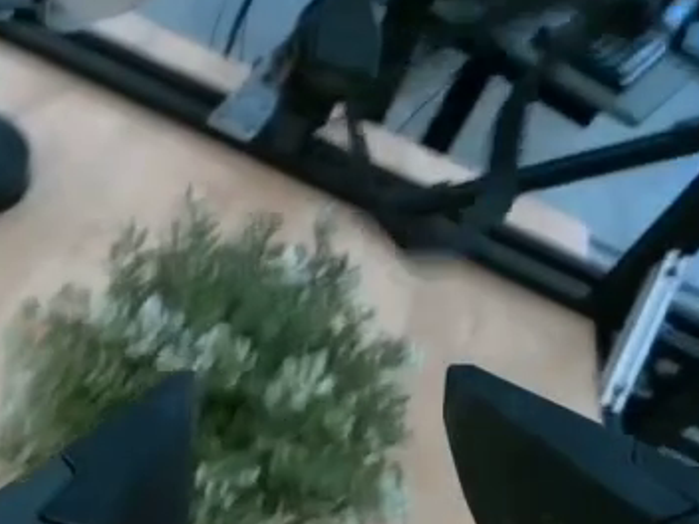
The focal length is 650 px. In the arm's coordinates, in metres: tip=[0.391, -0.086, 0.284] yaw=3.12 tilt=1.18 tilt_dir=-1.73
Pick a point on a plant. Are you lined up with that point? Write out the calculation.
Plant: at (235, 378)
Going straight down, the gripper lands: below the picture
Error right in the picture ~ 0.012 m
Error up in the picture ~ 0.067 m
Picture right, in the arm's axes = (cos(yaw), sin(yaw)) = (cos(3.12), sin(3.12)) = (-1.000, 0.022)
Picture up, in the arm's axes = (-sin(yaw), cos(yaw)) = (-0.022, -1.000)
Move = error right * picture right + error up * picture up = 0.012 * (-1.000, 0.022) + 0.067 * (-0.022, -1.000) = (-0.013, -0.067) m
New position = tip + move = (0.391, -0.086) + (-0.013, -0.067) = (0.378, -0.153) m
Distance to move = sqrt((-0.013)**2 + (-0.067)**2) = 0.068 m
Lined up (within 0.02 m)? 0.068 >= 0.02, so no
